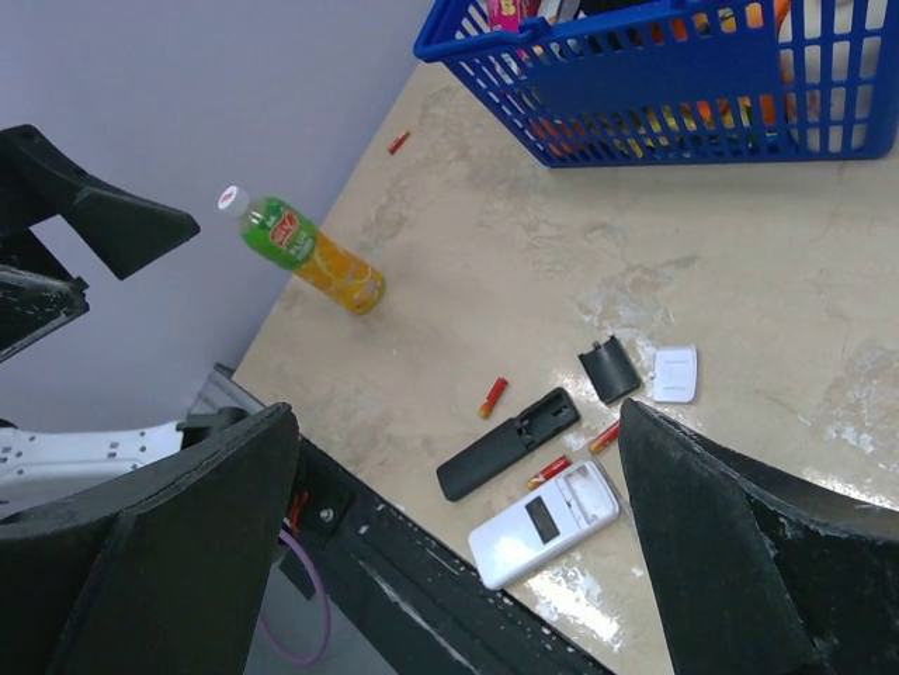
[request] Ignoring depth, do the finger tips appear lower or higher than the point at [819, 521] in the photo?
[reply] Higher
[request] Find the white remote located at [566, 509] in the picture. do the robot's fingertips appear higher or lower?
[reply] Higher
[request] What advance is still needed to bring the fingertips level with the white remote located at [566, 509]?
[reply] 10.4 cm
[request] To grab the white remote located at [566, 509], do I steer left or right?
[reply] Right
